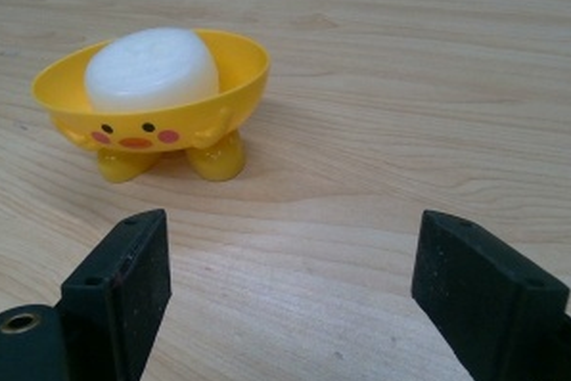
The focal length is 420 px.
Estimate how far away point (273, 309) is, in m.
0.18
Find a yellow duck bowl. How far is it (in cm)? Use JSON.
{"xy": [131, 136], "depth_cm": 19.8}
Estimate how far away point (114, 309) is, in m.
0.07
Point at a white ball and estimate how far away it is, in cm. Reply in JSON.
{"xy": [150, 73], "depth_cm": 19.4}
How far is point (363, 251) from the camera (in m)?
0.19
